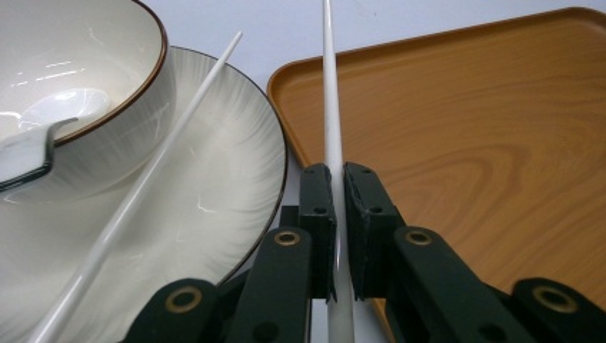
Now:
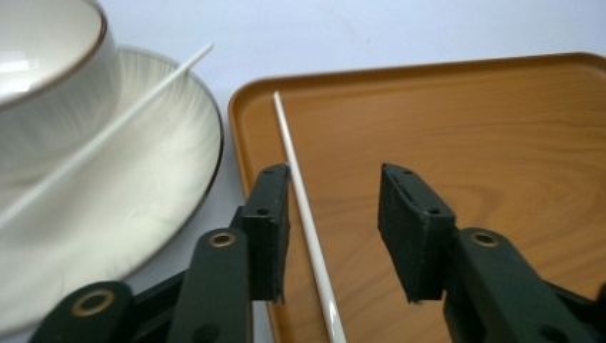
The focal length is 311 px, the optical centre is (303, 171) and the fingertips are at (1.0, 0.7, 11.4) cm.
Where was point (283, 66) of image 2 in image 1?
[305, 46]
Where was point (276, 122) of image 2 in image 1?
[313, 103]
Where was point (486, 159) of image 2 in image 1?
[508, 119]
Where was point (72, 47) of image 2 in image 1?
[127, 60]
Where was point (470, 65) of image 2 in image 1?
[478, 29]
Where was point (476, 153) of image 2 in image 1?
[498, 114]
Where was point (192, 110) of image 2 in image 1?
[237, 101]
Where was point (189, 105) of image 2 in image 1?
[232, 94]
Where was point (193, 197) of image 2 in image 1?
[265, 186]
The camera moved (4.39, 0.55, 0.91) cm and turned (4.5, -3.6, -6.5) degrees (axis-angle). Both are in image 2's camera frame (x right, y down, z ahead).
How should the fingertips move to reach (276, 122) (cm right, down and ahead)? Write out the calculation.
In image 1: (313, 103)
Lens distortion: small
With the camera's turn undone = (313, 103) rotated by (-4.5, 3.6, 6.5) degrees = (339, 131)
Parallax in x = 339 - 276 = 63 px
Pixels from centre = 339 - 303 = 36 px
Depth = (focal length * move right - pixels from centre * move ahead) / parallax = (311 * 4.39 - 36 * 0.91) / 63 = (1365.29 - 32.76) / 63 = 1332.53 / 63 = 21.2 cm
Right of the camera = (x - centre x) * depth / focal length = (276 - 303) * 21.2 / 311 = -1.8 cm
Down from the camera = (y - centre y) * depth / focal length = (122 - 171) * 21.2 / 311 = -3.3 cm
Offset = (right, down, depth) - fingertips = (-1.8, -3.3, 21.2) - (1.0, 0.7, 11.4) = (-2.8, -4.0, 9.8) cm
Between the fingers? no
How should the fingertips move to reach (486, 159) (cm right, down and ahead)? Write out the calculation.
In image 1: (508, 119)
Lens distortion: small
With the camera's turn undone = (508, 119) rotated by (-4.5, 3.6, 6.5) degrees = (539, 167)
Parallax in x = 539 - 486 = 53 px
Pixels from centre = 539 - 303 = 236 px
Depth = (focal length * move right - pixels from centre * move ahead) / parallax = (311 * 4.39 - 236 * 0.91) / 53 = (1365.29 - 214.76) / 53 = 1150.53 / 53 = 21.7 cm
Right of the camera = (x - centre x) * depth / focal length = (486 - 303) * 21.7 / 311 = 12.8 cm
Down from the camera = (y - centre y) * depth / focal length = (159 - 171) * 21.7 / 311 = -0.8 cm
Offset = (right, down, depth) - fingertips = (12.8, -0.8, 21.7) - (1.0, 0.7, 11.4) = (11.8, -1.5, 10.3) cm
Between the fingers? no
